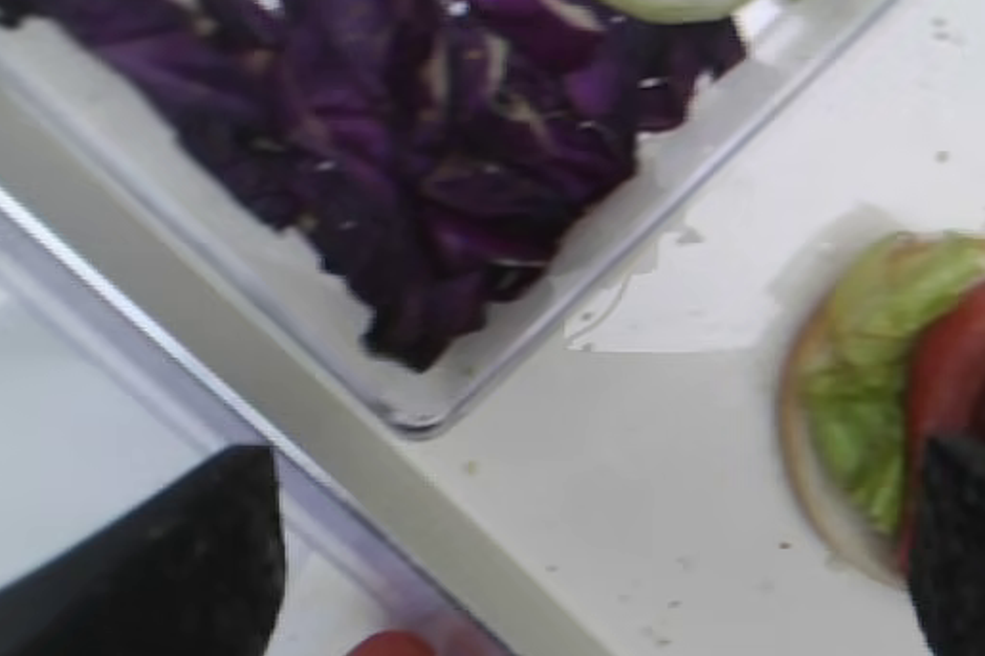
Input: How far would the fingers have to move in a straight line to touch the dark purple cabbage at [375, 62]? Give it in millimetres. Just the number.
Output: 118
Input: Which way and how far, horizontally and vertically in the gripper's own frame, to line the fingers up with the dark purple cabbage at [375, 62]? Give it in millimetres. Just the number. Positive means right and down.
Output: (-46, -43)
